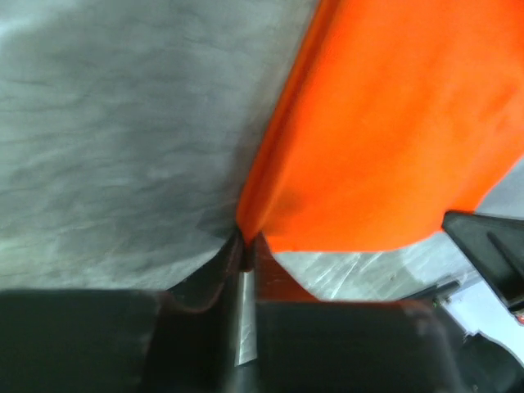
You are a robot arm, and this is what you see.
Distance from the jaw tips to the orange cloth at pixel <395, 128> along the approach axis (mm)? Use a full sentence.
The remaining forward travel before the fingers are even with the orange cloth at pixel <395, 128> is 39 mm.
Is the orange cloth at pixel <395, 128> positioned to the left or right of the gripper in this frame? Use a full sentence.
The orange cloth at pixel <395, 128> lies to the gripper's right.
